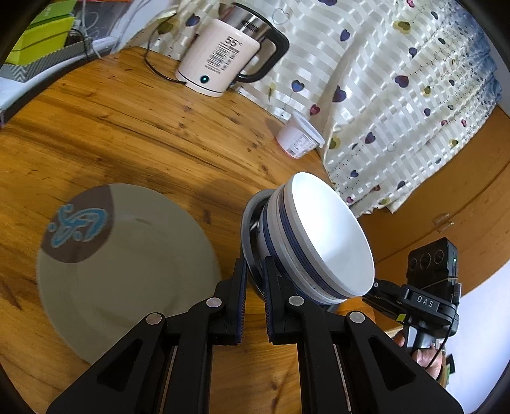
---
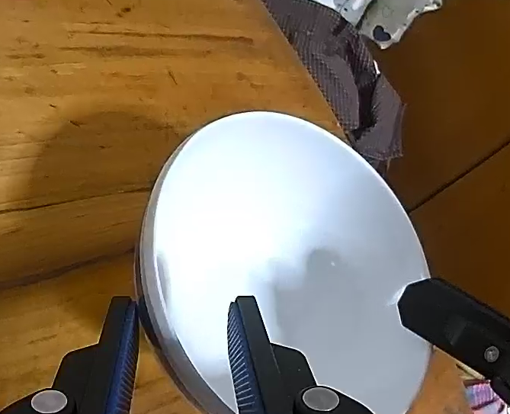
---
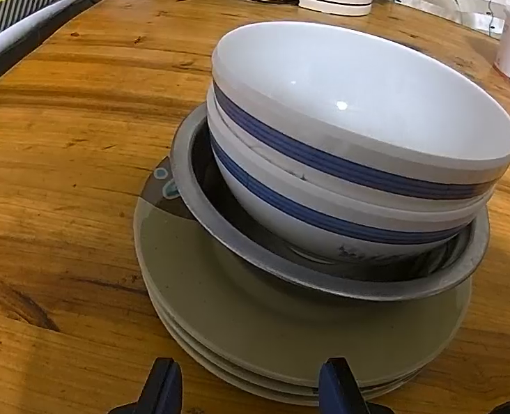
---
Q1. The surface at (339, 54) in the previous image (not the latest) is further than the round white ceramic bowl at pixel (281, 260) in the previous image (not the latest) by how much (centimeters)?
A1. about 55.3 cm

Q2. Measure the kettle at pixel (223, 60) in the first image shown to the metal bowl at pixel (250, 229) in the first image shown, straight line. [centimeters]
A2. about 40.2 cm

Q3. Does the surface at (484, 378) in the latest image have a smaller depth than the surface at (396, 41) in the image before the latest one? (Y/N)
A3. Y

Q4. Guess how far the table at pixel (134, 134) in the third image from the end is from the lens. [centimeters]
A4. about 21.2 cm

